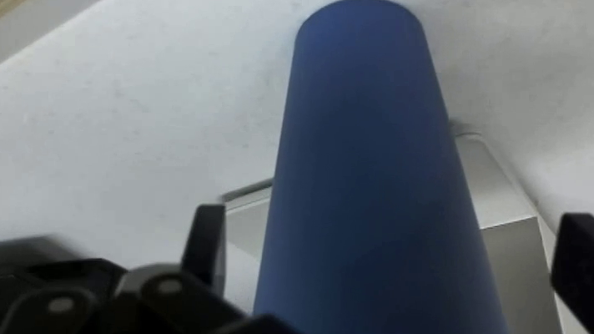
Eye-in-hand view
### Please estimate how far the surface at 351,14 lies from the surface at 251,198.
15 cm.

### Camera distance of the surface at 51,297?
11 cm.

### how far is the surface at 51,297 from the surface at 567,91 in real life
27 cm.

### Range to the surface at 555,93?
31 cm.

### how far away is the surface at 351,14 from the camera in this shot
25 cm.

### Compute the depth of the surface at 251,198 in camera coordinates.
36 cm.

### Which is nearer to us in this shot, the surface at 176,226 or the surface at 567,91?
The surface at 567,91.

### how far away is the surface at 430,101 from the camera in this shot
23 cm.

